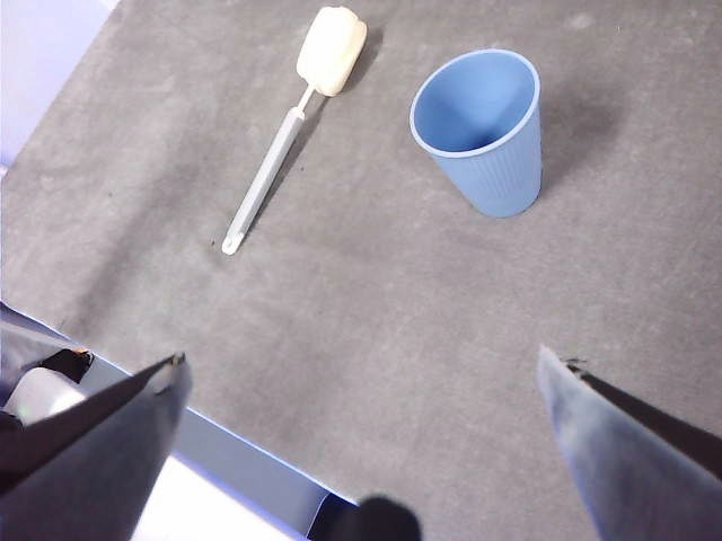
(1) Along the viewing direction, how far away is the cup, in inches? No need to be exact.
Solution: 15 inches
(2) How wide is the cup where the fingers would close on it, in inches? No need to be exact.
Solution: 3 inches
